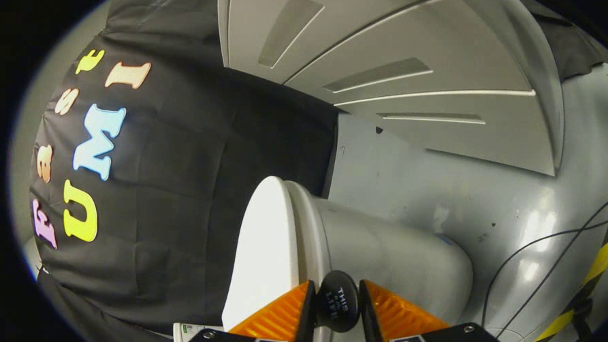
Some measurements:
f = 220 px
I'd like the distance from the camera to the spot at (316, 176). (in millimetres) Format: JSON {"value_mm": 1077}
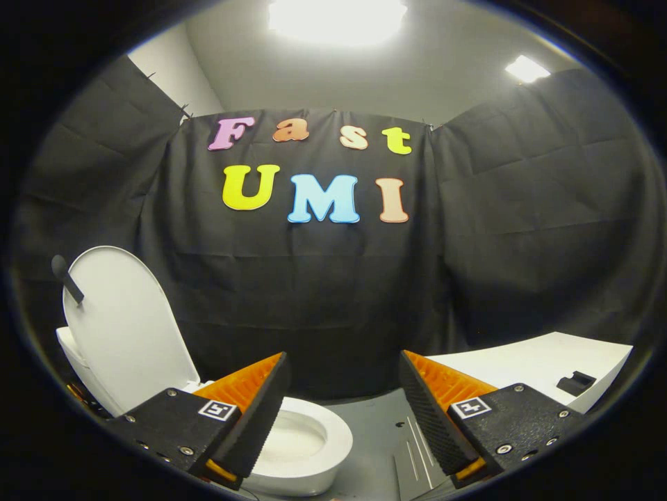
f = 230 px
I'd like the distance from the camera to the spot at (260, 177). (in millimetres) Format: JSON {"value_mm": 1132}
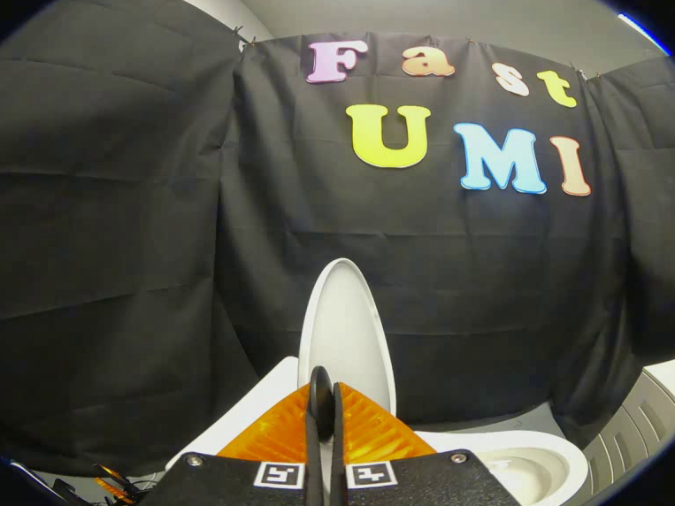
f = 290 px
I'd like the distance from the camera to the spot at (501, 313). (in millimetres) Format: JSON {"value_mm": 913}
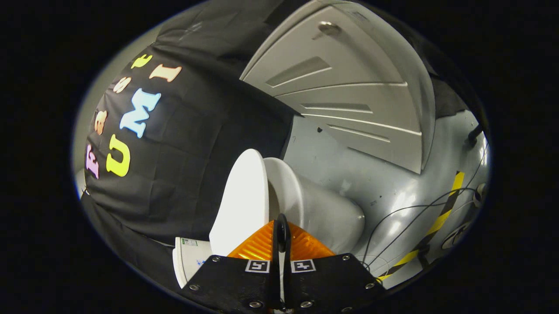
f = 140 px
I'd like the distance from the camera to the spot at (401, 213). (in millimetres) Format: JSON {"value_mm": 314}
